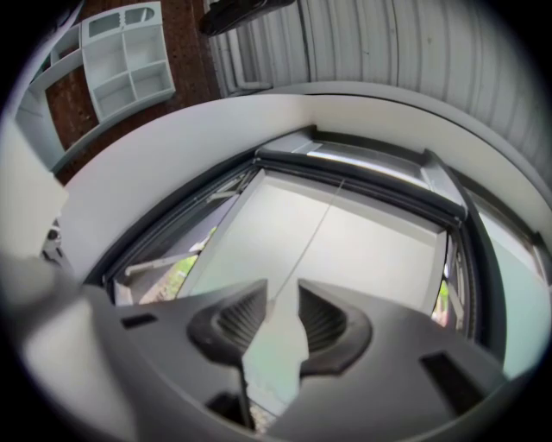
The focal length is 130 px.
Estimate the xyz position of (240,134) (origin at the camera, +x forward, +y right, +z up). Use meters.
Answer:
(0.515, -0.176, 0.379)

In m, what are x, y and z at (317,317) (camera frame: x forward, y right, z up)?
(0.077, 0.028, -0.071)

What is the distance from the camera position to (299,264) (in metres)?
0.405

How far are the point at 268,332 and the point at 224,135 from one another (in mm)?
740

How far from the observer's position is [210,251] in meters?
0.520

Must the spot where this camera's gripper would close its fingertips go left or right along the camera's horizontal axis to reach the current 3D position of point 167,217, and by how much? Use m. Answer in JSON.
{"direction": "left", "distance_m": 0.354}

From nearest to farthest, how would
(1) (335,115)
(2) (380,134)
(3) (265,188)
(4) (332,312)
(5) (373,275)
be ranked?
(4) (332,312)
(5) (373,275)
(3) (265,188)
(2) (380,134)
(1) (335,115)

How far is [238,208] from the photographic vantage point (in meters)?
0.570

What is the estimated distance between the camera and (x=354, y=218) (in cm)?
41.6

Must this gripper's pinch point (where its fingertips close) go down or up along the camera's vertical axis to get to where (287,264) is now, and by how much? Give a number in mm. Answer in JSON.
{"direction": "down", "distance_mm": 103}

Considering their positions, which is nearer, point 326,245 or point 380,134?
point 326,245

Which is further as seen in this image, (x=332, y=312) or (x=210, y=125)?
(x=210, y=125)

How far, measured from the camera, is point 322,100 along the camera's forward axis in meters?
0.775

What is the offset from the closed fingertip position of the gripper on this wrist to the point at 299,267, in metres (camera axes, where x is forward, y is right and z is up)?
(0.295, 0.074, -0.107)

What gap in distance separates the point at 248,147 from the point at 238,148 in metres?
0.065

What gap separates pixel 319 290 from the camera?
8.5 centimetres

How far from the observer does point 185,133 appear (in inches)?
13.37

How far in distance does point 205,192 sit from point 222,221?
0.494 ft

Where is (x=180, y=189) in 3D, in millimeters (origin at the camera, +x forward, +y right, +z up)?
(397, -355, 102)

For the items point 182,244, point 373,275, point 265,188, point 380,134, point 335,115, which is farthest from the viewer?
point 335,115

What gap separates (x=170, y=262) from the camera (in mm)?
392

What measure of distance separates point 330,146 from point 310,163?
0.713 metres

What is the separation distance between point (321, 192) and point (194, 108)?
563 millimetres

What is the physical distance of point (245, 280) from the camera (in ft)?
1.414

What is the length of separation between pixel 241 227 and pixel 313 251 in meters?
0.309

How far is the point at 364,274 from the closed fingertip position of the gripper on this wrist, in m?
0.363
